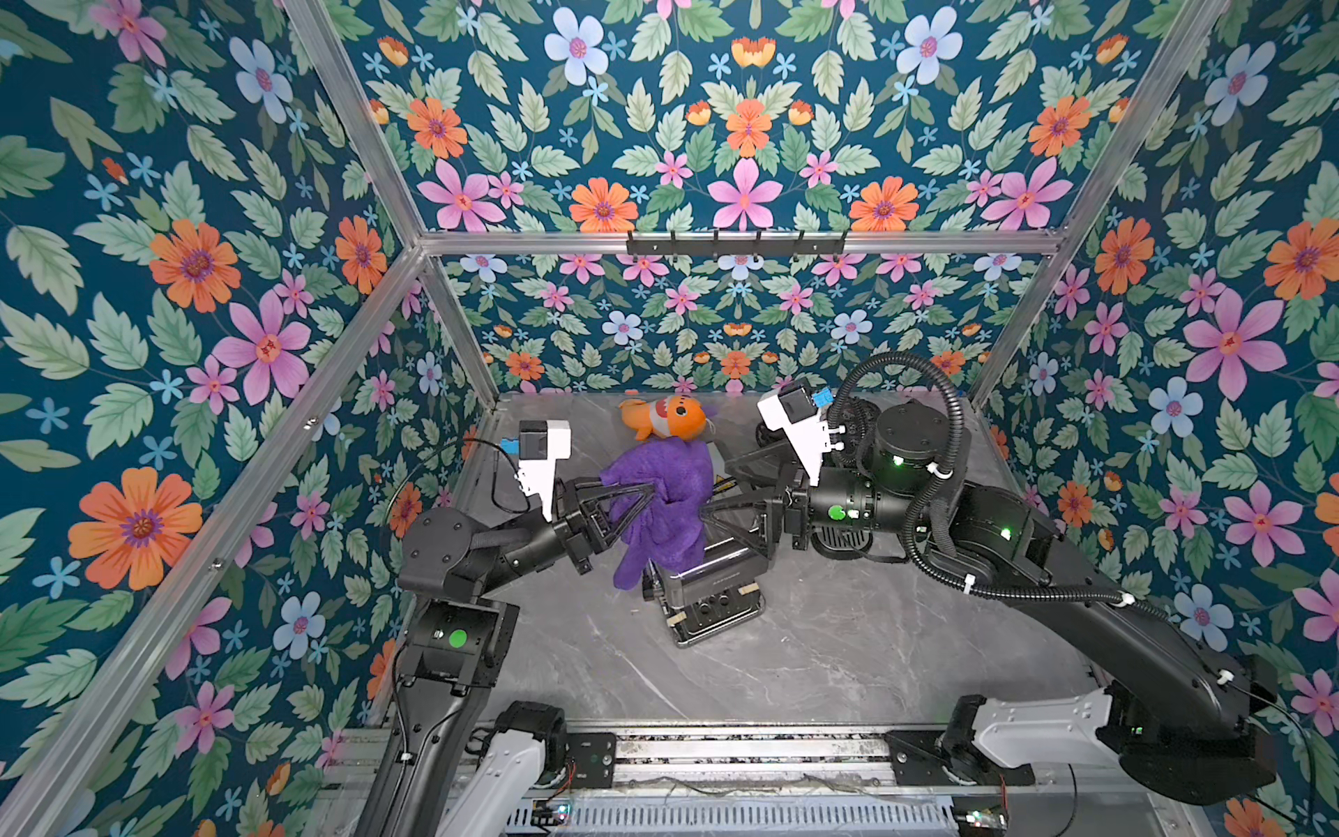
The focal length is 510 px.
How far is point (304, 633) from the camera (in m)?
0.723
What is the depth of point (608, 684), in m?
0.829
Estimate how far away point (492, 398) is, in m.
1.249
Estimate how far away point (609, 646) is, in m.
0.864
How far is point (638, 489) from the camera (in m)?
0.519
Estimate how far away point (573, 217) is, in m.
0.925
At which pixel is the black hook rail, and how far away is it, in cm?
(801, 246), 93.3 cm
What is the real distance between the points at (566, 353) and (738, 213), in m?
0.498
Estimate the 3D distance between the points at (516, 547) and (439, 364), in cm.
74.4
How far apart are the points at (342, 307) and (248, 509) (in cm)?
34.8
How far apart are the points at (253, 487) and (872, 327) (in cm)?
108.2
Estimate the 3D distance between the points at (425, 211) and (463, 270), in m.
0.119
